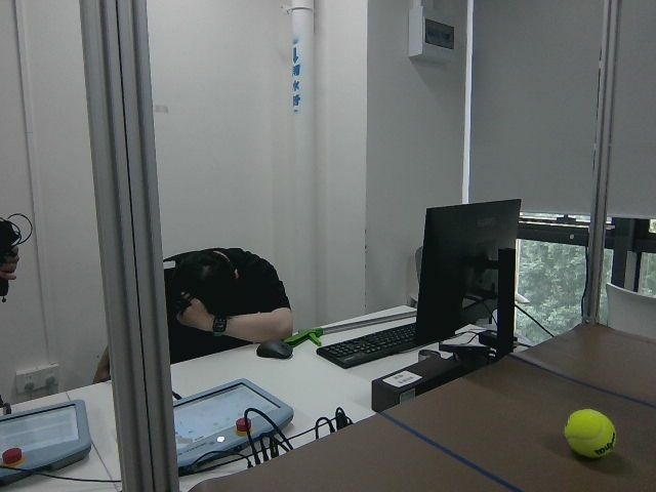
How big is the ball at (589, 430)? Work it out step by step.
Real span ≈ 6.7 cm
Edges: (589, 409), (589, 457)
Span in pixels = 457 - 409 = 48 px
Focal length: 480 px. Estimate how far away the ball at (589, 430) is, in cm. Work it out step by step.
Distance = focal length · real span / span in pixels = 480 · 6.7 / 48 = 67.0 cm
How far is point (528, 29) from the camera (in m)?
2.52
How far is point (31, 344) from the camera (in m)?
2.16
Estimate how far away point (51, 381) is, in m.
2.23
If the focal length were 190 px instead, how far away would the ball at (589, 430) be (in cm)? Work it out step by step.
Distance = focal length · real span / span in pixels = 190 · 6.7 / 48 = 26.5 cm
